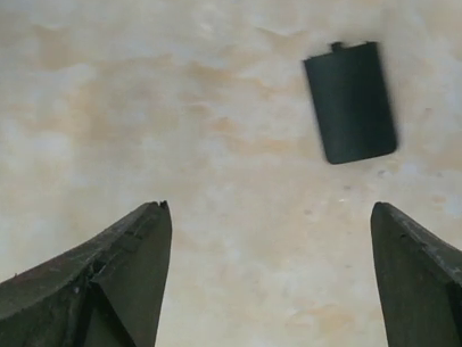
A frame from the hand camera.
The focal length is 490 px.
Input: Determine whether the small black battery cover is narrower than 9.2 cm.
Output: yes
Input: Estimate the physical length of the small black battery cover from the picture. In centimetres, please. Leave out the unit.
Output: 5.9
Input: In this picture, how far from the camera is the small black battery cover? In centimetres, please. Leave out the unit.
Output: 24.5
